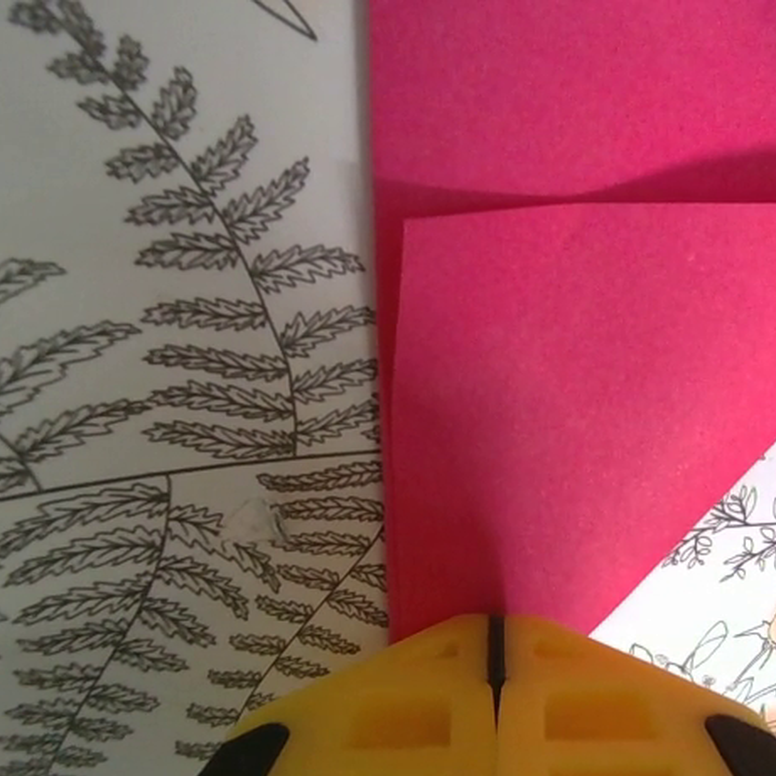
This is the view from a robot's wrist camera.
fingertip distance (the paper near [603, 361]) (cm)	4
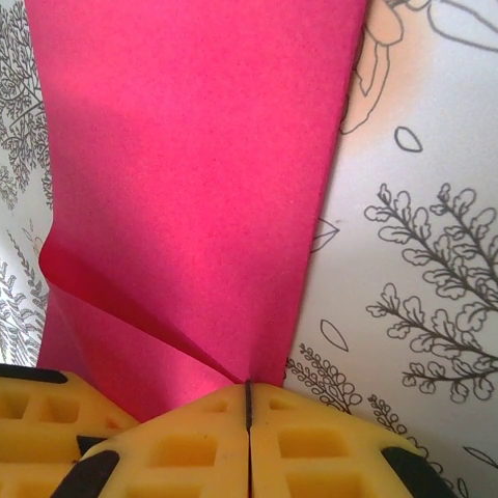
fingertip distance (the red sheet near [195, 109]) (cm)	7
